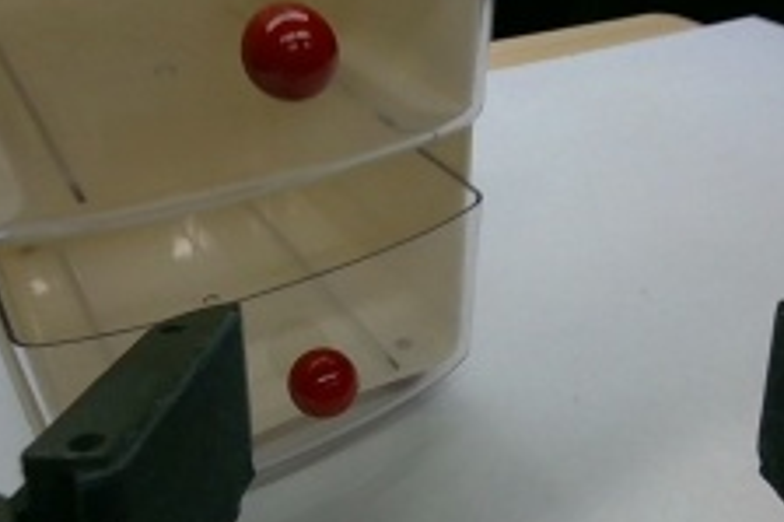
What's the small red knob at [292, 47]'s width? 0.016 metres.
